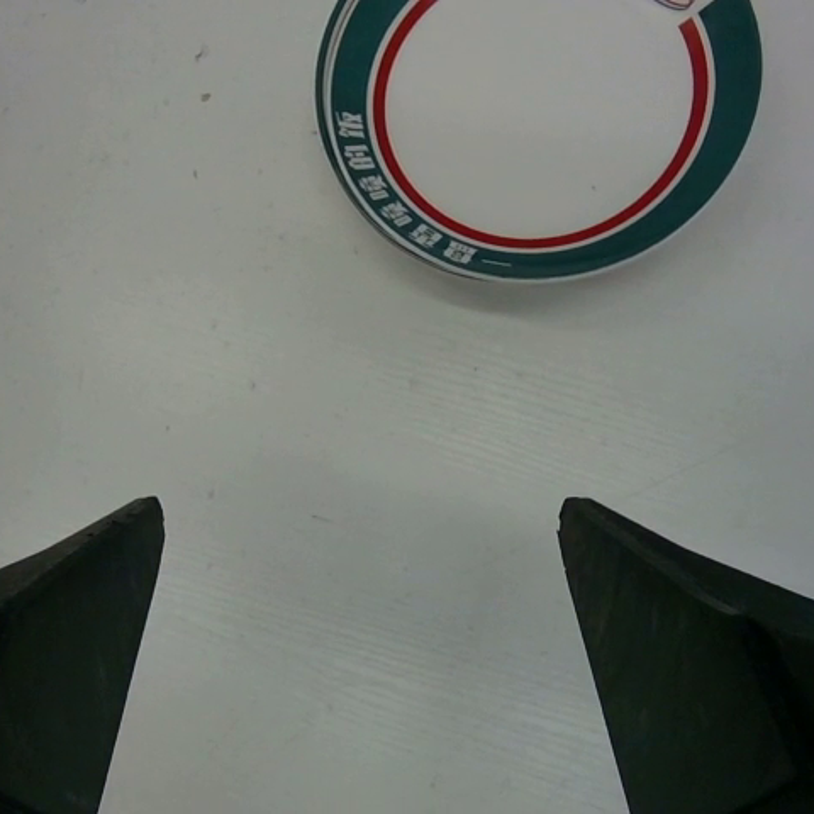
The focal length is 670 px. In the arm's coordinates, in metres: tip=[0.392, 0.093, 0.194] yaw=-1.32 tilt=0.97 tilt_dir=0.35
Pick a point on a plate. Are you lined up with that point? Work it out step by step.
Plate: at (518, 139)
Going straight down, the gripper lands at: (419, 504)
Offset right in the picture ≈ 0.057 m
Offset up in the picture ≈ 0.185 m
Picture right, in the arm's axes = (cos(yaw), sin(yaw)) = (cos(-1.32), sin(-1.32)) = (0.248, -0.969)
Picture up, in the arm's axes = (-sin(yaw), cos(yaw)) = (0.969, 0.248)
Move = offset right × picture right + offset up × picture up = 0.057 × (0.248, -0.969) + 0.185 × (0.969, 0.248) = (0.193, -0.009) m
New position = tip + move = (0.392, 0.093) + (0.193, -0.009) = (0.585, 0.084) m
Distance to move = √(0.193² + (-0.009)²) = 0.193 m
Lined up (within 0.02 m)? 0.193 ≥ 0.02, so no
